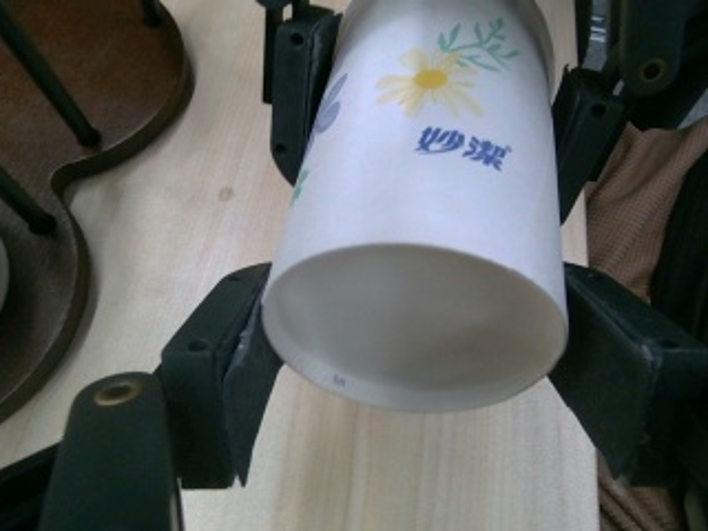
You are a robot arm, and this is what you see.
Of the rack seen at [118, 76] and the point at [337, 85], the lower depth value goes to the point at [337, 85].
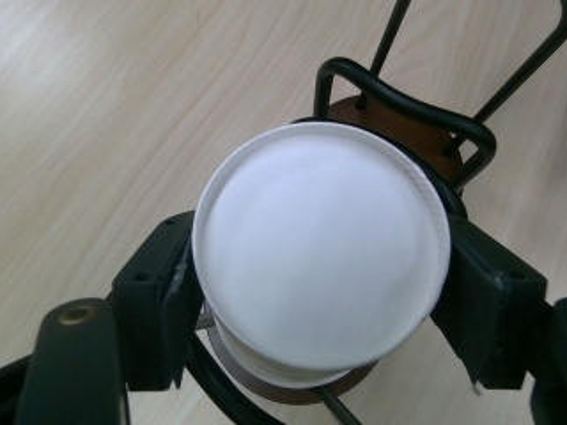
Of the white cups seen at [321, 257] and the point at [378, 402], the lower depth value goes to the white cups seen at [321, 257].
